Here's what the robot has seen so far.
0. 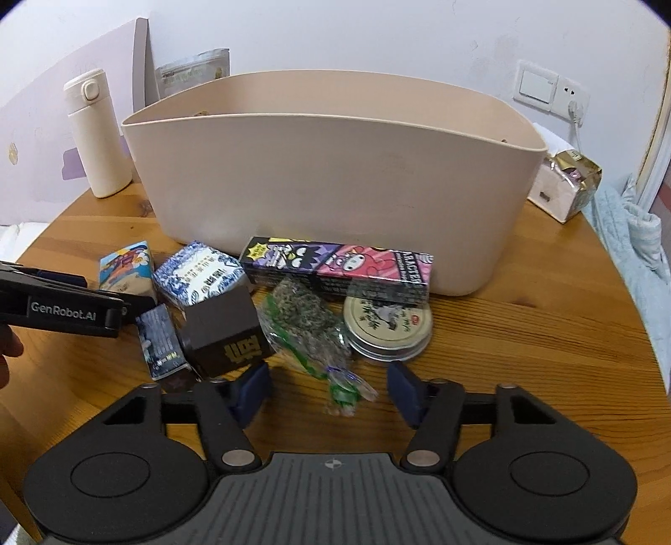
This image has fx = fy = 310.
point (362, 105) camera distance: 28.9 cm
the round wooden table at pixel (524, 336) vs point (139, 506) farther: the round wooden table at pixel (524, 336)
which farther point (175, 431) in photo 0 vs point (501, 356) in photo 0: point (501, 356) in photo 0
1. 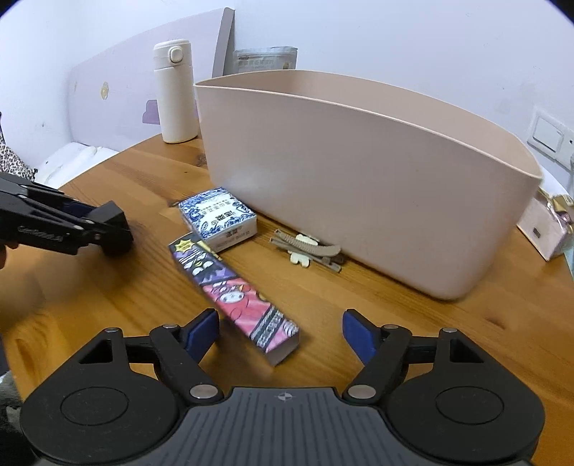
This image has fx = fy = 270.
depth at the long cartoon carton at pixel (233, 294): 15.3 cm
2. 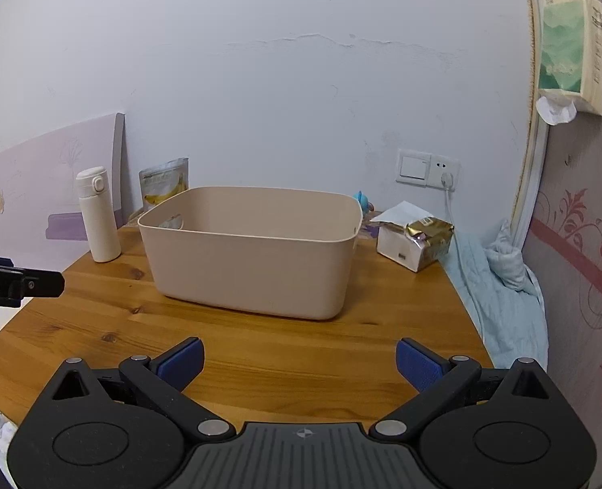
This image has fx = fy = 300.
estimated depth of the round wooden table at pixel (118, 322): 35.0 cm
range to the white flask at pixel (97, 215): 46.0 cm
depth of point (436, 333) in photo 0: 19.2 cm
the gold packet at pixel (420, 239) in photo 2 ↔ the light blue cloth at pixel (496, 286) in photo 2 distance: 23.3 cm
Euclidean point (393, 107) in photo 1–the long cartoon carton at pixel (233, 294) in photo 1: 28.7 cm
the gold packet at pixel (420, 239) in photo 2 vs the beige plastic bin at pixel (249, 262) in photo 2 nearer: the beige plastic bin
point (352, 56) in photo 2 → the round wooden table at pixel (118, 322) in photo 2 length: 74.6 cm
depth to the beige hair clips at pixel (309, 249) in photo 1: 20.4 cm
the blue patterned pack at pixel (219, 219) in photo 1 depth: 20.8 cm
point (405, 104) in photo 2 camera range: 67.6 cm
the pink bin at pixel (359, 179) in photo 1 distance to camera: 15.0 cm
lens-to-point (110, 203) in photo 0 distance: 31.9 cm
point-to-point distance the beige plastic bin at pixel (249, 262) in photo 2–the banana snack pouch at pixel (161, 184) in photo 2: 38.3 cm
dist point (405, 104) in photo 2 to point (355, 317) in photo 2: 57.5 cm
